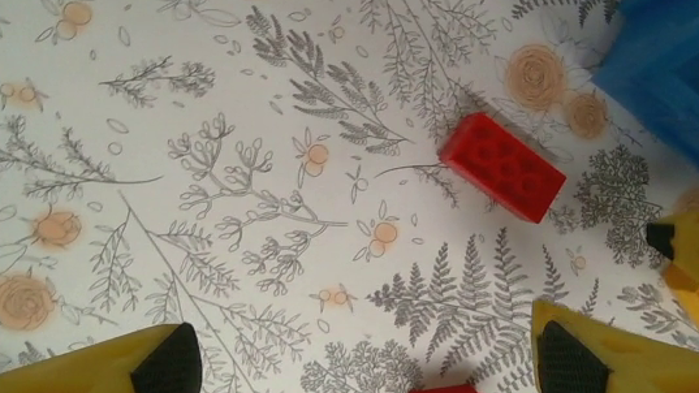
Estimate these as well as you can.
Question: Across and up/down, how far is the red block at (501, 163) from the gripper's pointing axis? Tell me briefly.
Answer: The gripper should go 75 mm right and 50 mm down.

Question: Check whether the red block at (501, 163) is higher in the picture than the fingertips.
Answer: Yes.

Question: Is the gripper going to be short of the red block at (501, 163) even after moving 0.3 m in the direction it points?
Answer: no

